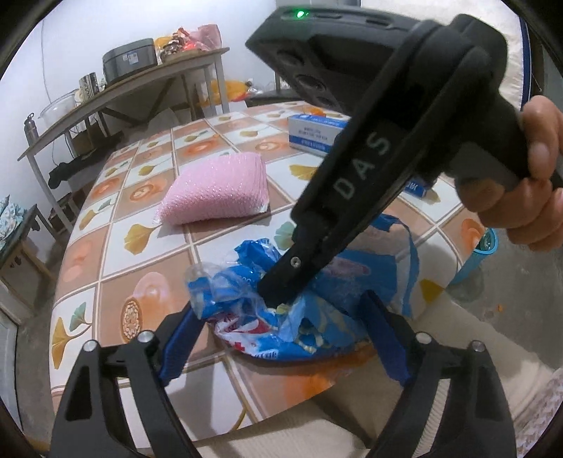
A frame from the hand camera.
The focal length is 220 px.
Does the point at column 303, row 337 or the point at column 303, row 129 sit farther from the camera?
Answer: point at column 303, row 129
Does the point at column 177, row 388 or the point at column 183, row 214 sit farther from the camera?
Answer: point at column 183, row 214
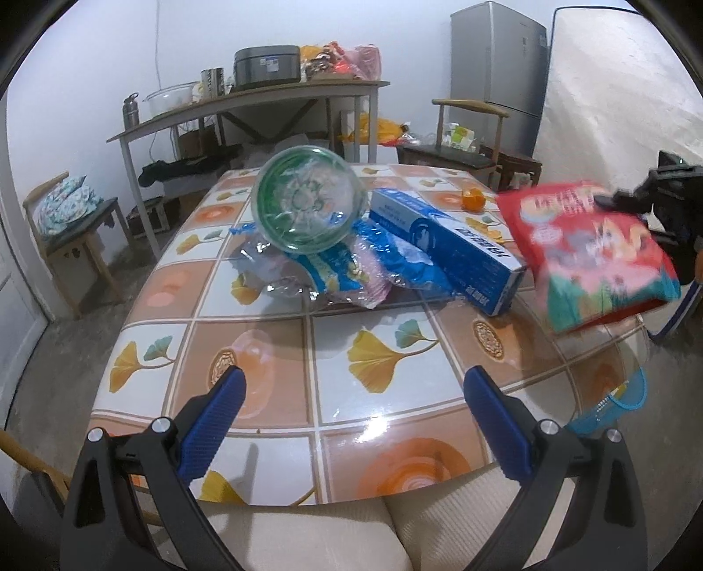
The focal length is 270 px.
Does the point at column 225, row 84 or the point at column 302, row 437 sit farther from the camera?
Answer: point at column 225, row 84
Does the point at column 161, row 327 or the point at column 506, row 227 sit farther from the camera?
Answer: point at column 506, row 227
